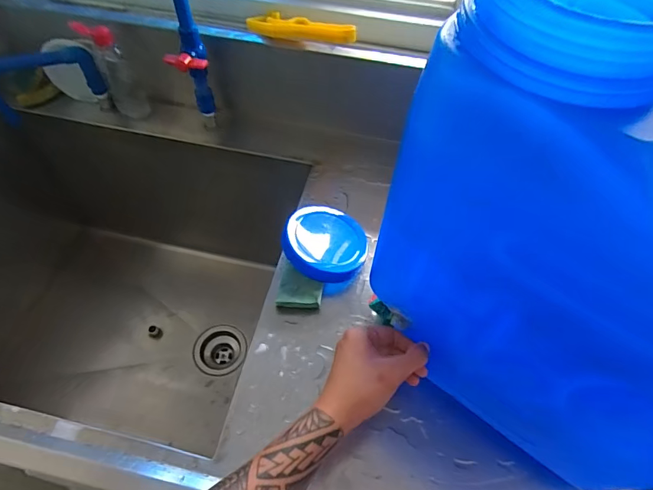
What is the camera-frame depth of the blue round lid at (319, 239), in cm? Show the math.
Edge pixels: (281, 244), (367, 244)
Real size across the view ≈ 12.2 cm
Apparent size = 367 − 281 = 86 px
Focal length ≈ 410 px
Depth = focal length × real size ÷ apparent size = 410 × 12.2 ÷ 86 = 58.2 cm
